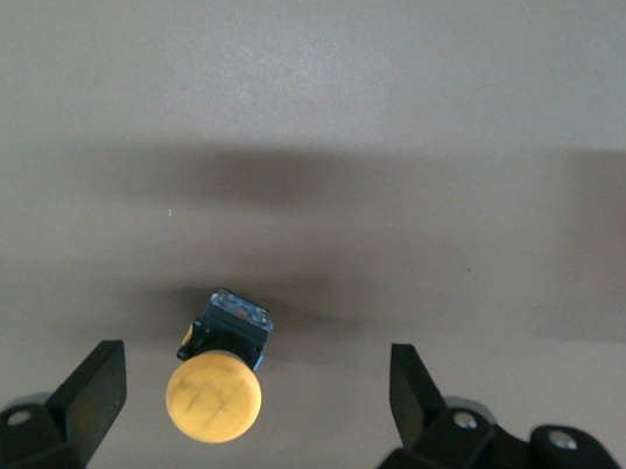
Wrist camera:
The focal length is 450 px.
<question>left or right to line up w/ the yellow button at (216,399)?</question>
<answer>left</answer>
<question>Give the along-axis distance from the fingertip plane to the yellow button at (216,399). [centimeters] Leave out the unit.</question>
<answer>1.4</answer>
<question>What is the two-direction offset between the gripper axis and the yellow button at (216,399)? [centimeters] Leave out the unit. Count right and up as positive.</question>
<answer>(-2.0, -2.6)</answer>
